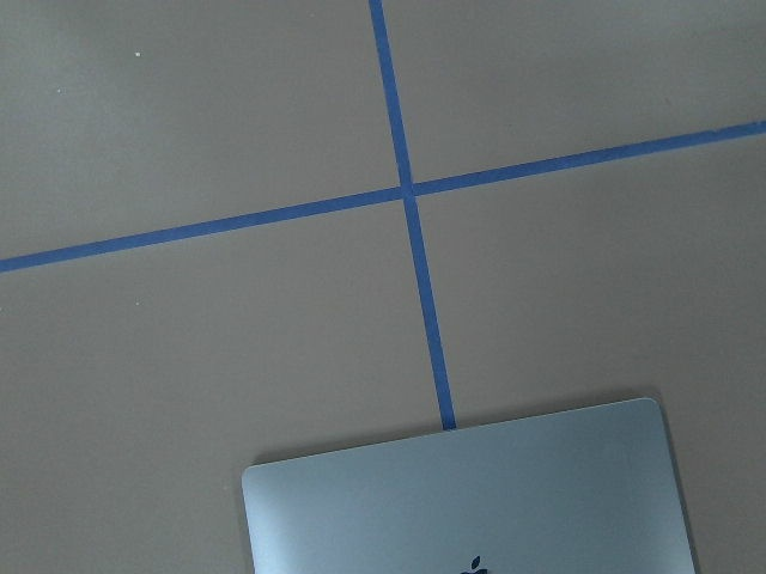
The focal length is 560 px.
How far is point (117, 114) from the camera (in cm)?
44.2
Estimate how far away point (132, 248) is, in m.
0.433
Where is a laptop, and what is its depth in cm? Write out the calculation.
Position in the image: (563, 493)
Endpoints: (252, 553), (676, 484)
Size in the image = √((676 − 252)² + (553 − 484)²) = 430 px
Physical size ≈ 30.7 cm
Distance from the camera = focal length × physical size / size in the image = 560 × 30.7 / 430 = 40.0 cm
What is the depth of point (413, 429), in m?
0.411
